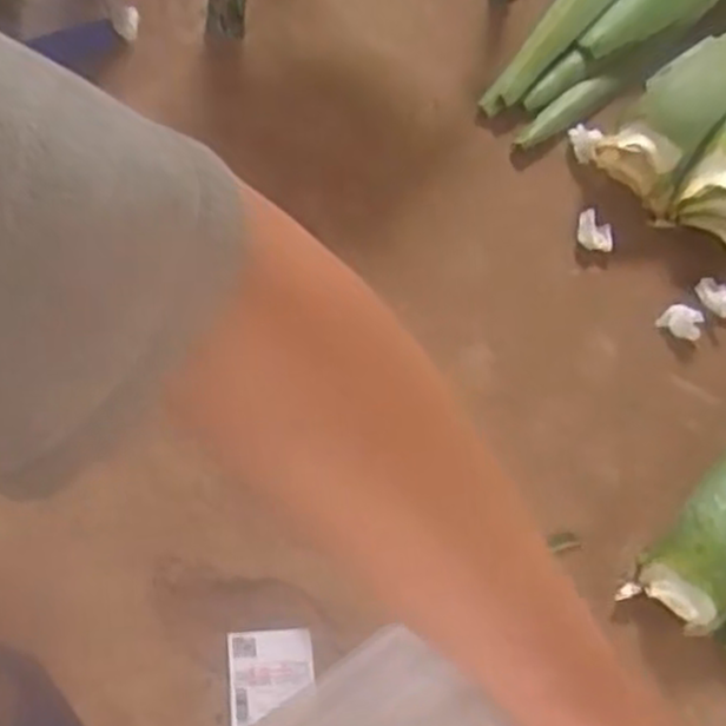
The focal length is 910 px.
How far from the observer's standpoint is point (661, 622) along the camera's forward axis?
34.03 inches

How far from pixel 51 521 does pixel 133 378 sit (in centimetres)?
65.5

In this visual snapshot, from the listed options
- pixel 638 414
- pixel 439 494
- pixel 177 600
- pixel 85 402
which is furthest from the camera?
pixel 638 414

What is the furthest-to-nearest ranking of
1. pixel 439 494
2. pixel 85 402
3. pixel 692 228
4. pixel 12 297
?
1. pixel 692 228
2. pixel 439 494
3. pixel 85 402
4. pixel 12 297

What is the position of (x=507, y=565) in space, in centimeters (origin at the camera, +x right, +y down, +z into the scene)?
(4.6, 6.5, 28.8)

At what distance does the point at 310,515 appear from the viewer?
11.55 inches

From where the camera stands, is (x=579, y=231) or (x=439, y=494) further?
(x=579, y=231)

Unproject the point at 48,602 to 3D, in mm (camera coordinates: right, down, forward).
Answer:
(-291, 223, 818)

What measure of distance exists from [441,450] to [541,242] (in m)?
0.81

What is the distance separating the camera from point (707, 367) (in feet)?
3.29

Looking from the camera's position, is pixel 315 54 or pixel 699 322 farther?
pixel 315 54

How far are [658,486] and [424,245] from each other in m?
0.37

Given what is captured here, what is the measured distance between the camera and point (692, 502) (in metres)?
0.89

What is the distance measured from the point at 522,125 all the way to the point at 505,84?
2.21 inches

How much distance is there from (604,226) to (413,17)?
37.2cm

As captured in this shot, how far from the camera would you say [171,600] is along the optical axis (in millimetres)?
827

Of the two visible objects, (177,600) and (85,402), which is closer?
(85,402)

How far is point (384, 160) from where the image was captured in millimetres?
1095

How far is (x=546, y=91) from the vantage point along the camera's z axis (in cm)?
112.3

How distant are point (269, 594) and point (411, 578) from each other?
1.846ft

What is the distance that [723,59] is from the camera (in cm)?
108.7

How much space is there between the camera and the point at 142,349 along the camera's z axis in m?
0.24

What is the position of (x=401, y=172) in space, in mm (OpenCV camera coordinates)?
(43, -217, 1087)
